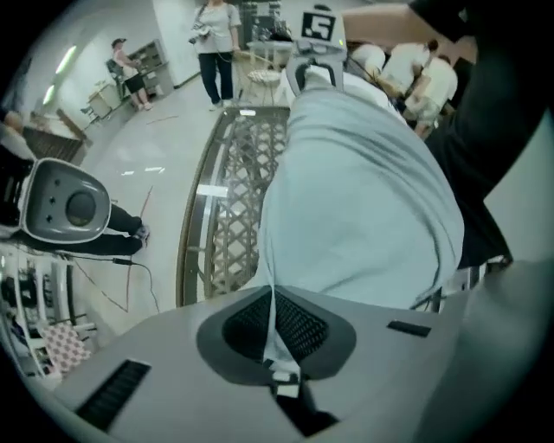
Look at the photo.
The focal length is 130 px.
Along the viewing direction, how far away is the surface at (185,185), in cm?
About 100.3 cm
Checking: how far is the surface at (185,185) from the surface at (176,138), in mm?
About 777 mm
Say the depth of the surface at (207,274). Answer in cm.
About 21.6 cm
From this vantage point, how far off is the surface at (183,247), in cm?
About 22.0 cm
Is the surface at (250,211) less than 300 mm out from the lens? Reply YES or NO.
YES
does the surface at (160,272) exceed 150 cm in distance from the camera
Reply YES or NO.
NO
